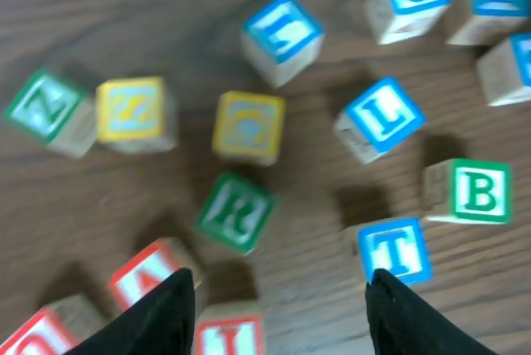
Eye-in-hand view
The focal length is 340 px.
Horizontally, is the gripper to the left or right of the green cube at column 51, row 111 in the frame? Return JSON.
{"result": "right"}
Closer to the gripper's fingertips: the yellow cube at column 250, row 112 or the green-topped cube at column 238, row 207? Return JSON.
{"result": "green-topped cube"}
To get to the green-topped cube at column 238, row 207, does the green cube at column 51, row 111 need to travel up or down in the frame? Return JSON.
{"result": "down"}
